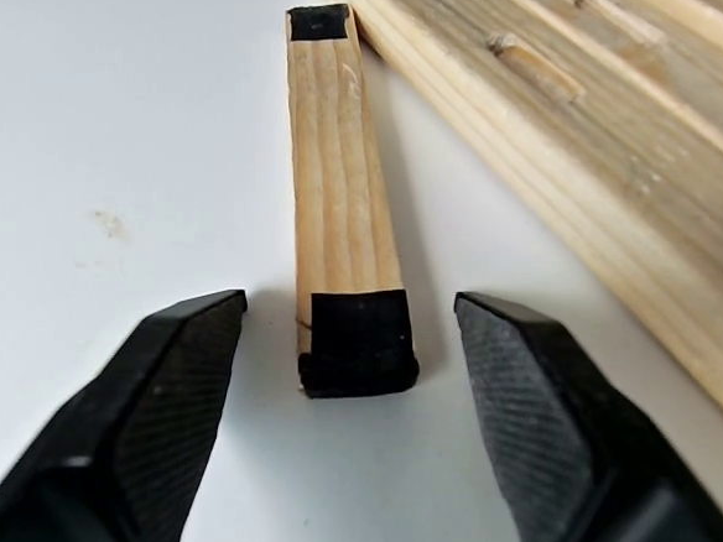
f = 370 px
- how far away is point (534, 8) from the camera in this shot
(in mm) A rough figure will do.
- 131mm
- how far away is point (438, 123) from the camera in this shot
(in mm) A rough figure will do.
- 141mm
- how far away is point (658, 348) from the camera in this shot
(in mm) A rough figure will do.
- 98mm
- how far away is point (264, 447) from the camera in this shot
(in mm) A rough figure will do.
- 85mm
